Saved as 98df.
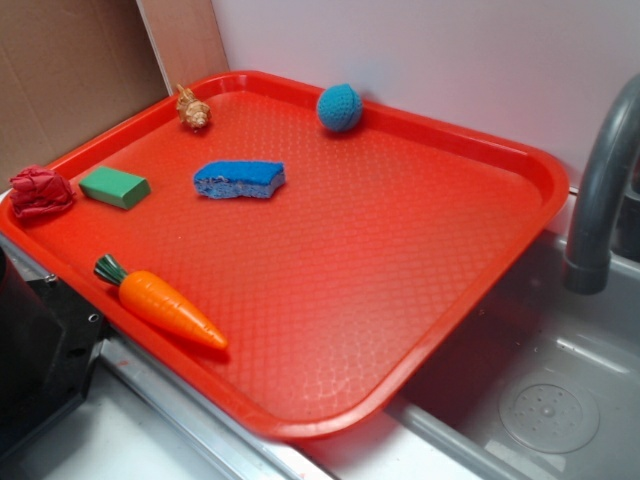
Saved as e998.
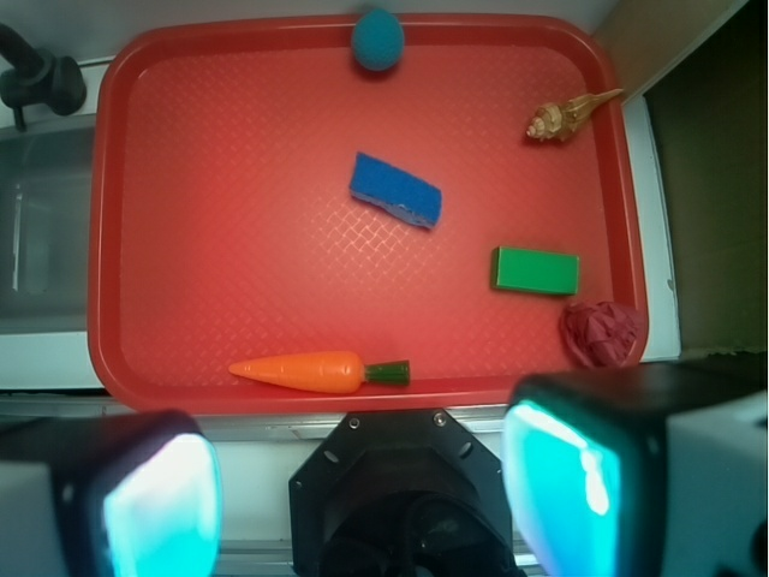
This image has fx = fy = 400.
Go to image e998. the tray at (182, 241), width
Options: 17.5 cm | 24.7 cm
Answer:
24.7 cm
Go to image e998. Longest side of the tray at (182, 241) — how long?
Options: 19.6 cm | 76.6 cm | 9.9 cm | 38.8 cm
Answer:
38.8 cm
